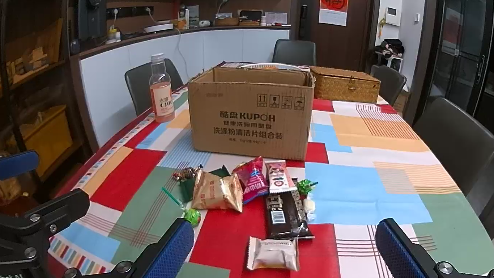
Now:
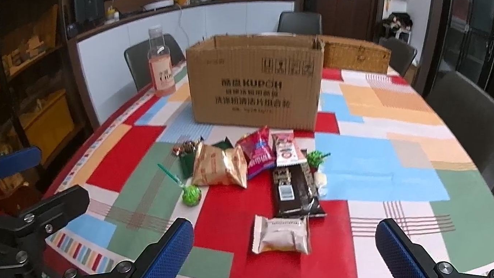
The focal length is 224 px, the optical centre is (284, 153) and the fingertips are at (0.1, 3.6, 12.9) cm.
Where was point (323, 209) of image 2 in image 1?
[311, 232]
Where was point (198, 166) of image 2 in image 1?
[197, 191]
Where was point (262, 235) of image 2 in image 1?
[256, 254]
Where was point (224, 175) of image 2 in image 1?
[222, 200]
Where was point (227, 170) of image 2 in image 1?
[225, 196]
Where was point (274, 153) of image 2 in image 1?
[267, 181]
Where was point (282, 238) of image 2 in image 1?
[274, 256]
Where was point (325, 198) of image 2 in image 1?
[313, 222]
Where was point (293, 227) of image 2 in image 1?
[283, 247]
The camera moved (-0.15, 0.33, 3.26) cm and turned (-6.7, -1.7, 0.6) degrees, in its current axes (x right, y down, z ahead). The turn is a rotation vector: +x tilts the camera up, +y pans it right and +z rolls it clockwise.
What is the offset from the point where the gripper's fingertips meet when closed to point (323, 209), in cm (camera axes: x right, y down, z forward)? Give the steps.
Same point in image 1: (311, 232)
Lens distortion: small
Corrected for the turn = (311, 232) rotated by (6.7, 1.7, -0.6) degrees = (317, 204)
Disparity in x = 317 - 323 = -6 px, too small to triangulate
Depth by eye: about 26.4 cm
Right of the camera: about 4.7 cm
Down from the camera: about 6.8 cm
Offset = (right, down, depth) - fingertips = (4.7, 6.8, 26.4) - (0.1, 3.6, 12.9) = (4.6, 3.2, 13.5) cm
Would closing now pinch that exact spot? no
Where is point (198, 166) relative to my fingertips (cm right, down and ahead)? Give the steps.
Same point in image 1: (197, 191)
Lens distortion: small
Corrected for the turn = (197, 191) rotated by (6.7, 1.7, -0.6) degrees = (206, 165)
Disparity in x = 206 - 198 = 8 px, too small to triangulate
Depth by eye: about 29.5 cm
Right of the camera: about -12.0 cm
Down from the camera: about 1.8 cm
Offset = (right, down, depth) - fingertips = (-12.0, 1.8, 29.5) - (0.1, 3.6, 12.9) = (-12.1, -1.8, 16.6) cm
Would closing now pinch that exact spot? no
